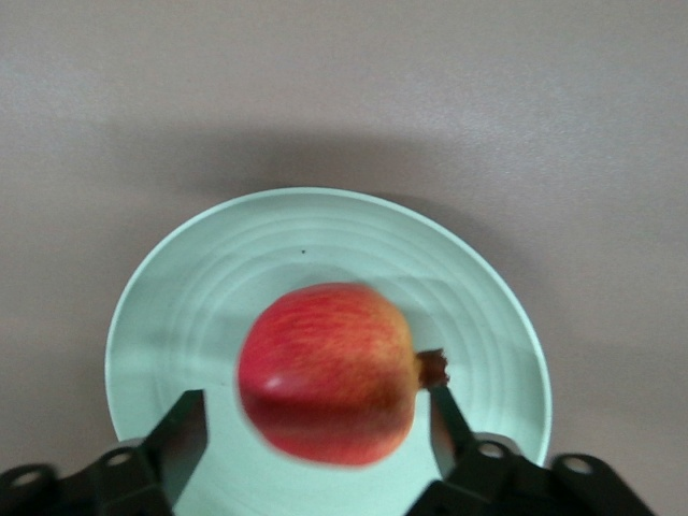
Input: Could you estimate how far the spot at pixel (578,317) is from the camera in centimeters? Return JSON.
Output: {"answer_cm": 20.4}
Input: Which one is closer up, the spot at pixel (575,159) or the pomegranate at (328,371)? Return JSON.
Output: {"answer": "pomegranate at (328,371)"}
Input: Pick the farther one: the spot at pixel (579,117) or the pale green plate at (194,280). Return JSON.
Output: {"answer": "pale green plate at (194,280)"}
